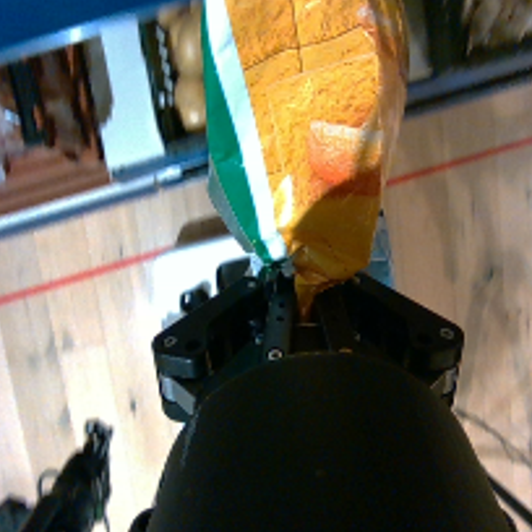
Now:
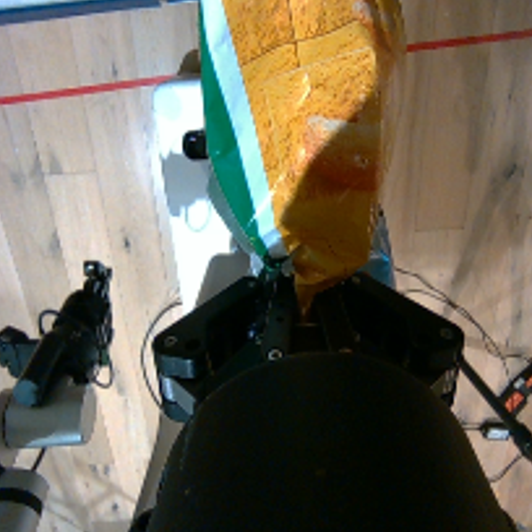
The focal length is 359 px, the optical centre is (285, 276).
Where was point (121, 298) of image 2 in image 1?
[128, 462]
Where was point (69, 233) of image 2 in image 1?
[78, 404]
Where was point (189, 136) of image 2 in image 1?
[184, 296]
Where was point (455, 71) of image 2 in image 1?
[419, 198]
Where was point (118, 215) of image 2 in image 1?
[125, 379]
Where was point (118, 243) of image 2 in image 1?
[125, 407]
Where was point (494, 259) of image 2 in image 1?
[494, 360]
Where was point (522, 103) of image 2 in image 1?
[485, 212]
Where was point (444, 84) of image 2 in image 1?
[412, 210]
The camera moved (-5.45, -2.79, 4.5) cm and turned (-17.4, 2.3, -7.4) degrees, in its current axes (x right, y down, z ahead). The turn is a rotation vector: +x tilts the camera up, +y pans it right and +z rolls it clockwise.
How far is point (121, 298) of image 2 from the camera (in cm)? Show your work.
Match in image 1: (128, 462)
Lens distortion: too large to triangulate
Estimated depth ~ 114.8 cm
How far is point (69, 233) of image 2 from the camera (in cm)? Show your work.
Match in image 1: (78, 404)
Lens distortion: too large to triangulate
Estimated depth ~ 107.3 cm
